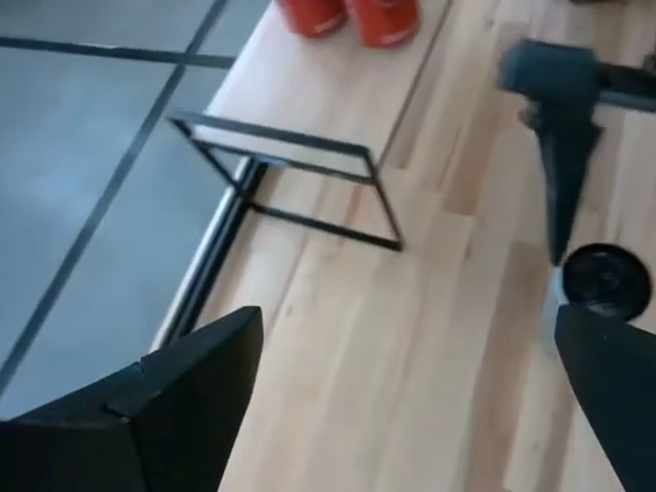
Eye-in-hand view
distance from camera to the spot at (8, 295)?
about 74.4 in
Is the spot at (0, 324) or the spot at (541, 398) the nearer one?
the spot at (541, 398)
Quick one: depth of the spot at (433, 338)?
about 17.1 in
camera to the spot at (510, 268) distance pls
about 17.2 in
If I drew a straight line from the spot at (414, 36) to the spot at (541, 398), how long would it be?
about 13.9 in
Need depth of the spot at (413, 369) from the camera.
about 16.9 in
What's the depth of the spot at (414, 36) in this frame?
about 16.0 in
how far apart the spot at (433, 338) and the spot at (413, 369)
about 1.5 in
